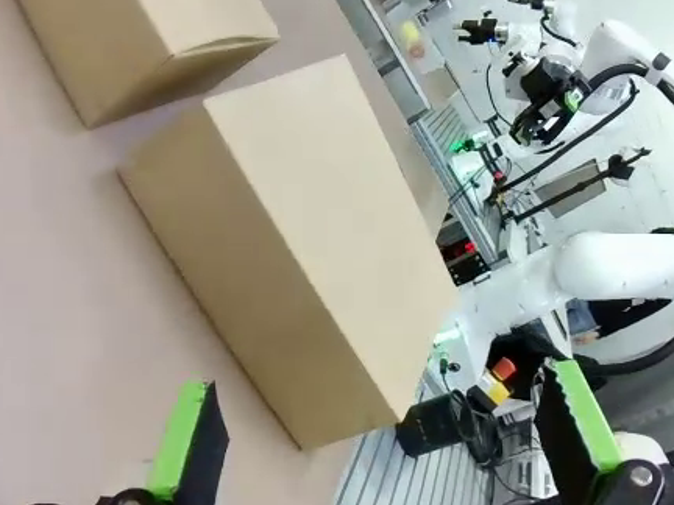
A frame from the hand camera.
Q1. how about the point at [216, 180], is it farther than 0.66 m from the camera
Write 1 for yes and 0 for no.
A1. 0

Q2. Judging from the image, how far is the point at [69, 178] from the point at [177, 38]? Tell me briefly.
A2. I get 0.109 m.

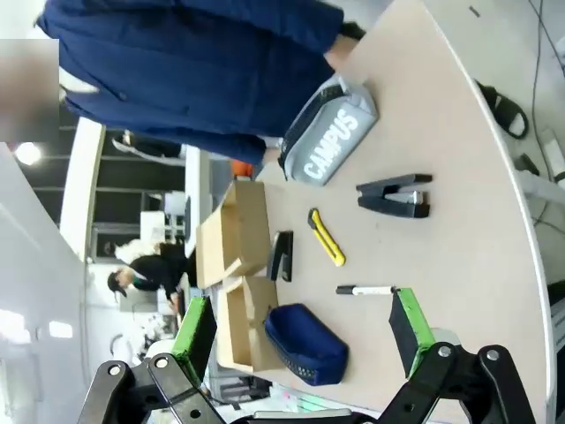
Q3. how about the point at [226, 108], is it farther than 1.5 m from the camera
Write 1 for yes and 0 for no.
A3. 0

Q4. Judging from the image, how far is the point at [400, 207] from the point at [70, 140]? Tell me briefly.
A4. I get 7.001 m.

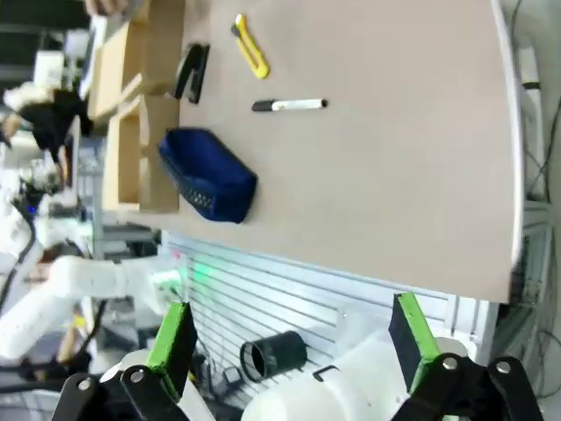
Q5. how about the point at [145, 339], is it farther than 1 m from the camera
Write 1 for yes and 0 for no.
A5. 1

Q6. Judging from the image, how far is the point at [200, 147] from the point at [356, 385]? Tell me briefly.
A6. I get 0.424 m.

